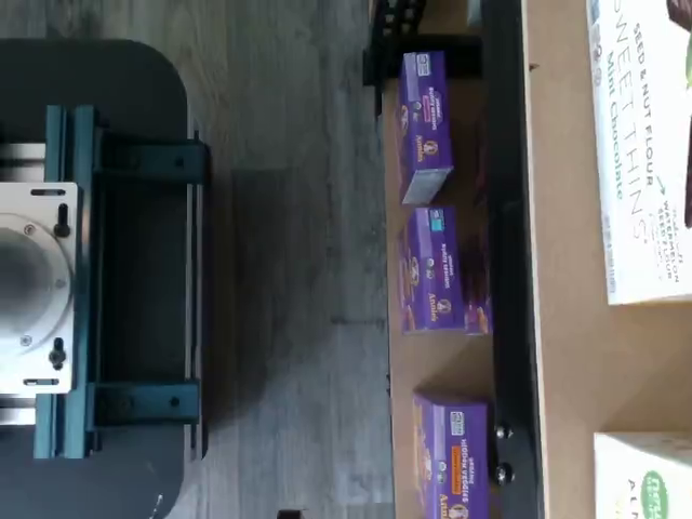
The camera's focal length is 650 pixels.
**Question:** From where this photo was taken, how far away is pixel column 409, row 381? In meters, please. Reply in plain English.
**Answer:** The camera is 0.915 m from pixel column 409, row 381.

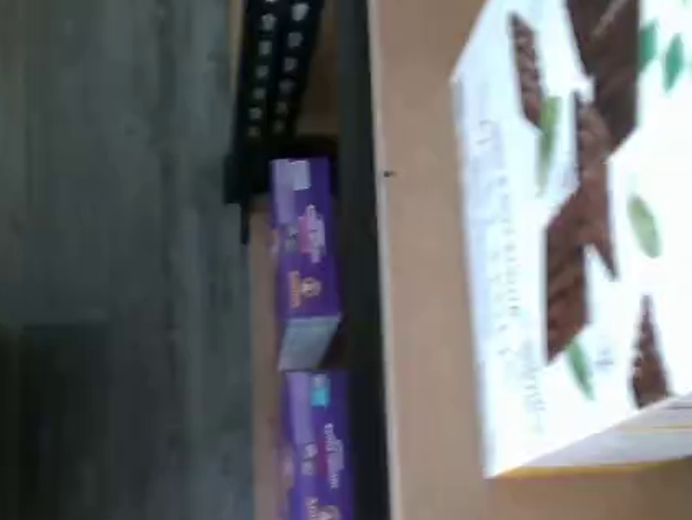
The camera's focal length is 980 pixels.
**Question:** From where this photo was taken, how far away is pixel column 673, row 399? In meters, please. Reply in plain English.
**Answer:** The camera is 0.193 m from pixel column 673, row 399.

